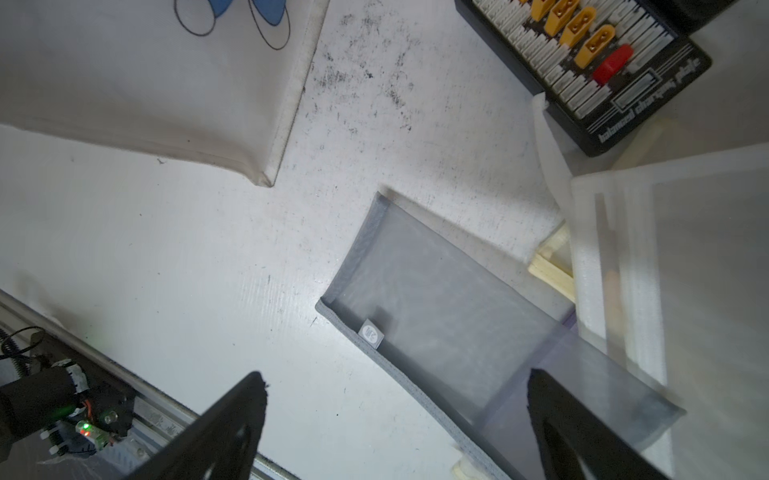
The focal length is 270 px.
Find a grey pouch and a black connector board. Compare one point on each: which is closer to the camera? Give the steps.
Grey pouch: at (468, 337), depth: about 21.7 cm
Black connector board: at (647, 61), depth: about 15.9 cm
Comparison: 15.9 < 21.7
Closer to the camera: black connector board
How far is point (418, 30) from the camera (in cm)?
21.1
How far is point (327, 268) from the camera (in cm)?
25.0
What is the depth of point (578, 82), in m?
0.170
